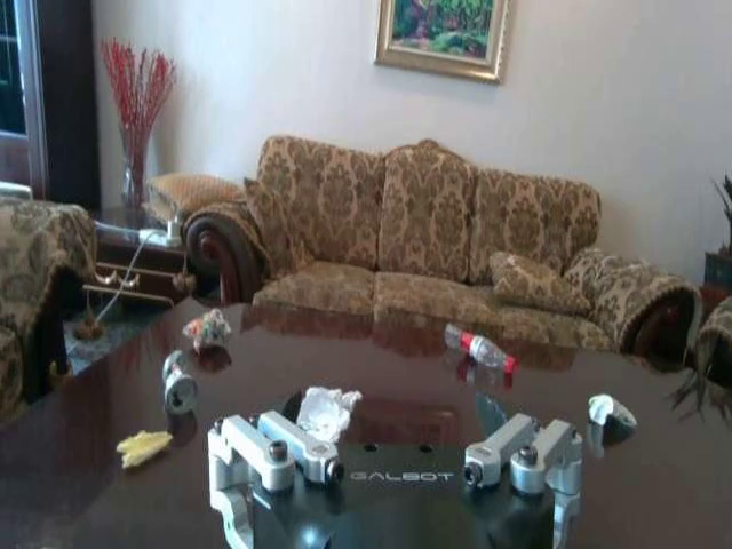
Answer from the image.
What is the distance between the camera and the paper near (326, 410) in meters? Digits only.
0.69

How far away does point (397, 253) sit from the point where this was shot in meters? Digits only.
2.15

closer one? point (689, 359) / point (22, 255)
point (22, 255)

which one closer to camera, point (78, 240) or point (535, 200)?
point (78, 240)

